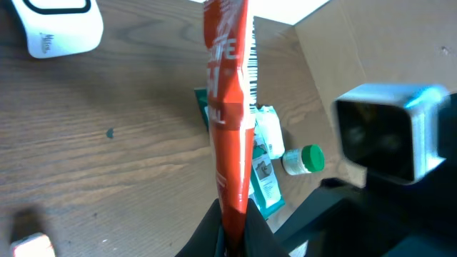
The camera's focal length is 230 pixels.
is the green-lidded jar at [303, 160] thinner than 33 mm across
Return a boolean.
false
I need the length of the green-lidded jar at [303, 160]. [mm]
101 mm.
